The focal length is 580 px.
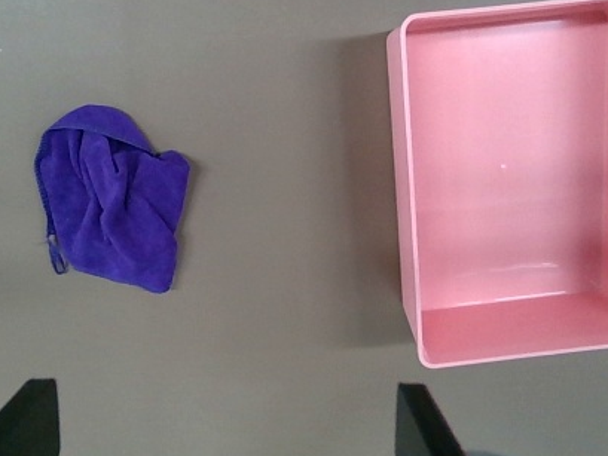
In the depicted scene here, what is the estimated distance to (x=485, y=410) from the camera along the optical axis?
688 mm

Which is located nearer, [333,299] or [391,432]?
[333,299]

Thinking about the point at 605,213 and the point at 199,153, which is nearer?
the point at 199,153

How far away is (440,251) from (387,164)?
0.368 feet

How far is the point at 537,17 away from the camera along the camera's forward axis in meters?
0.56

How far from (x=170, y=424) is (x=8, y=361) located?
194 mm

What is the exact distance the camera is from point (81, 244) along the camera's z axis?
57.9cm

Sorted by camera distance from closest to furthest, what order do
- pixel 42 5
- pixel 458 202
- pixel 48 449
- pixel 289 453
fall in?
pixel 48 449
pixel 42 5
pixel 458 202
pixel 289 453

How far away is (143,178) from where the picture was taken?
0.56 metres

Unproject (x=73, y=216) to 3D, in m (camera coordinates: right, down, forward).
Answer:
(-0.236, -0.012, 0.576)

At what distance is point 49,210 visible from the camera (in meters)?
0.58

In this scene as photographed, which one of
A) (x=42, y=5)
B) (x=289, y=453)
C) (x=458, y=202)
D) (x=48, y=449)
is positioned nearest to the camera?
(x=48, y=449)

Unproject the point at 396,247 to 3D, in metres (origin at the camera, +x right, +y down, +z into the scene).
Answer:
(0.097, 0.019, 0.620)

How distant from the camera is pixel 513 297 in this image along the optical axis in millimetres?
645

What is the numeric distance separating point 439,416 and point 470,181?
495 mm

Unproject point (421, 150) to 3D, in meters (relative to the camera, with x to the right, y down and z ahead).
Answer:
(0.119, -0.079, 0.588)

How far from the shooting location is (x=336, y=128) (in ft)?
1.90

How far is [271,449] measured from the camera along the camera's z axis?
686 millimetres

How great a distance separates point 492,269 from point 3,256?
522 millimetres

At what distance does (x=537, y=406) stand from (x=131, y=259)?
0.49 metres

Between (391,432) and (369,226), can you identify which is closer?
(369,226)

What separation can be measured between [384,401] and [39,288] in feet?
1.32

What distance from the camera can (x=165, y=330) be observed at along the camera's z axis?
63.4 centimetres
